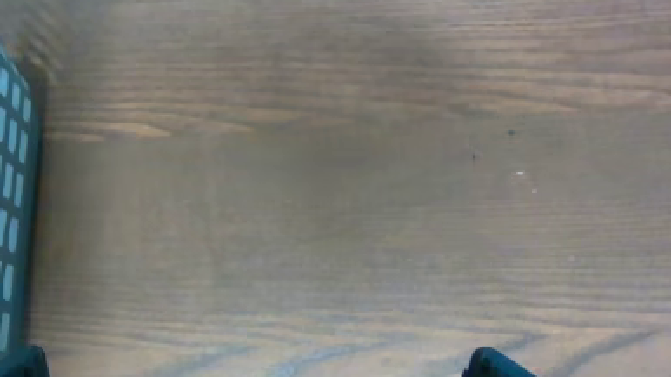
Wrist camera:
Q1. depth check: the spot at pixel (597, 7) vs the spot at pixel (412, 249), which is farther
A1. Of the spot at pixel (597, 7) and the spot at pixel (412, 249), the more remote from the camera is the spot at pixel (597, 7).

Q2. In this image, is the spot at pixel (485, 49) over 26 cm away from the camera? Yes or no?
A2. Yes

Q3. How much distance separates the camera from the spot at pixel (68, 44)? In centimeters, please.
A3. The distance from the camera to the spot at pixel (68, 44) comes out to 50.1 cm.

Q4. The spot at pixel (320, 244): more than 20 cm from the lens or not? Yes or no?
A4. Yes

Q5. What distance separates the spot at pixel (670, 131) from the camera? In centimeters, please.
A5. Judging by eye, the spot at pixel (670, 131) is 50.2 cm from the camera.

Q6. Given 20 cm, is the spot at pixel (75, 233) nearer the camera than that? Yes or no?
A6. No

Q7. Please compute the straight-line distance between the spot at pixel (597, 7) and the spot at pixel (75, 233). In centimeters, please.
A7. The distance of the spot at pixel (597, 7) from the spot at pixel (75, 233) is about 49.6 cm.

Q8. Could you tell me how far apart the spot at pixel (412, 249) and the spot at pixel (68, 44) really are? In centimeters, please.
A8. Taking depth into account, the spot at pixel (412, 249) and the spot at pixel (68, 44) are 36.4 cm apart.

